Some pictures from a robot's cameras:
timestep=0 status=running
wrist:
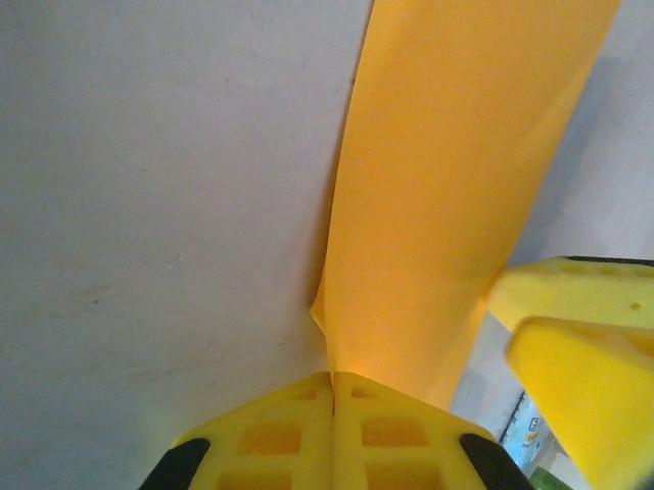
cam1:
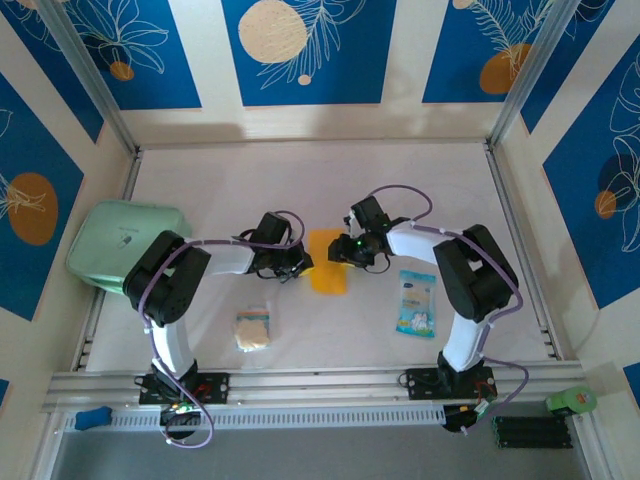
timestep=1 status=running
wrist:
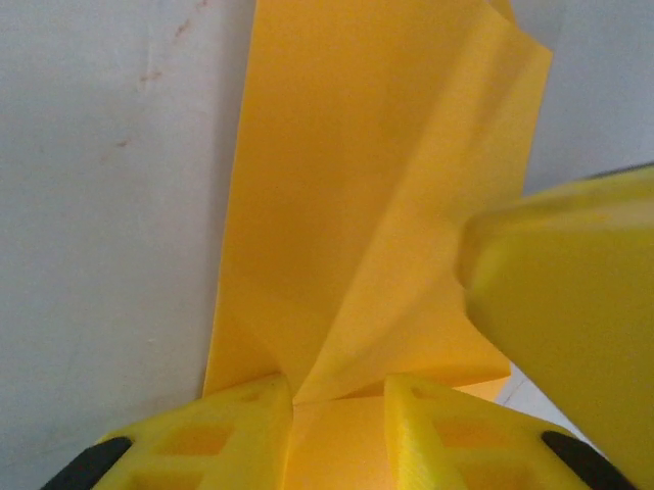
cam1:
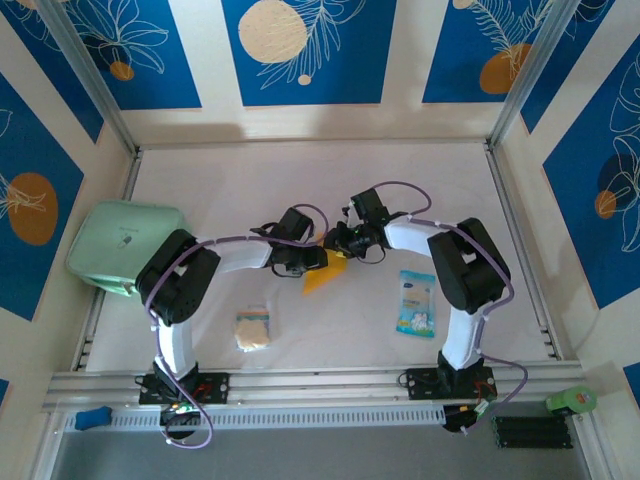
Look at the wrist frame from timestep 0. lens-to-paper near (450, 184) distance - 103 mm
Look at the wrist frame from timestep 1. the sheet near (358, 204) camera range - 95 mm
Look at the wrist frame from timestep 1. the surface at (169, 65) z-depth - 68 mm
